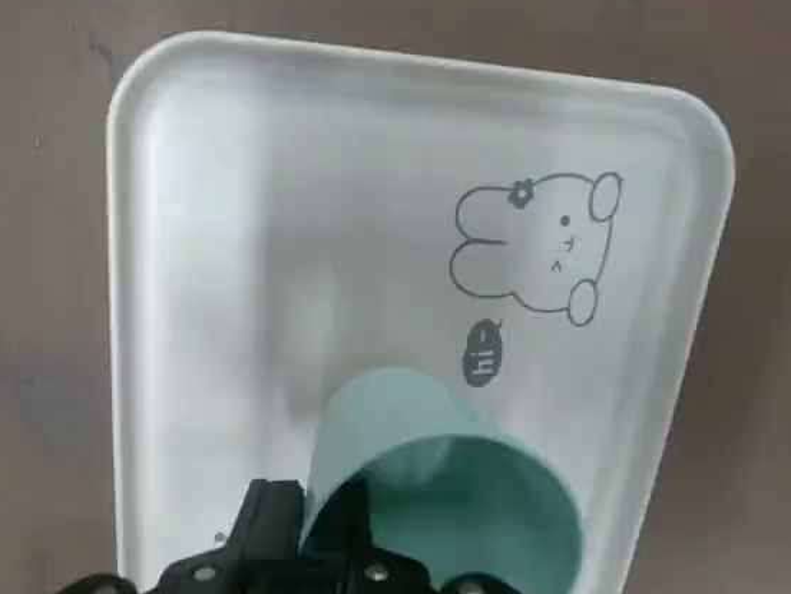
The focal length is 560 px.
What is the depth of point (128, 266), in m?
0.197
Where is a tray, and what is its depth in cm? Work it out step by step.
Location: (330, 214)
Edges: (112, 301), (682, 371)
Size in the image = √((682 - 112)² + (371 - 301)²) = 574 px
Physical size ≈ 22.5 cm
Depth = focal length · physical size / size in the image = 560 · 22.5 / 574 = 22.0 cm
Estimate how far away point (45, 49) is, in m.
0.180
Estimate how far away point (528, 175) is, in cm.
20.4
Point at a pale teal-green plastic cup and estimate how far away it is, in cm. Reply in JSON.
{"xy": [437, 459], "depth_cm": 21.4}
